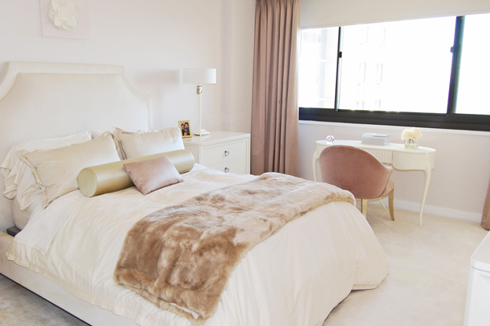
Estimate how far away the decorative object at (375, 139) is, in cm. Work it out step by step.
Endpoints: (361, 138), (389, 140)
True size: about 30.8 cm
Size in the image = sqrt((389 - 361)^2 + (140 - 138)^2) = 28 px
Focal length: about 420 px
Distance from the camera = focal length * true size / size in the image = 420 * 30.8 / 28 = 462.0 cm
